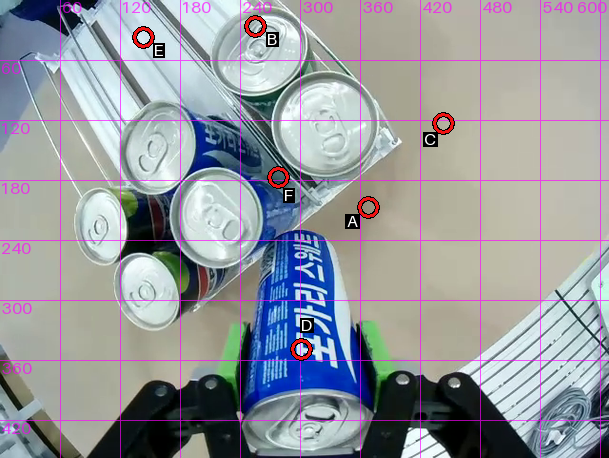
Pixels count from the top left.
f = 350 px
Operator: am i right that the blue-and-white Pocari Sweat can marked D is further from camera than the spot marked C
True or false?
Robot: false
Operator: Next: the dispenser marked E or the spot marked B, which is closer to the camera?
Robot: the spot marked B
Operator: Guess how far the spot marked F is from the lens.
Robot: 29.9cm
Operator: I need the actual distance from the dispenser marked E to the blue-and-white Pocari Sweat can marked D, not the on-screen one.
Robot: 35.9cm
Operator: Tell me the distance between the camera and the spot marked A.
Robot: 30.2cm
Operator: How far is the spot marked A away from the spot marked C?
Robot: 10.4cm
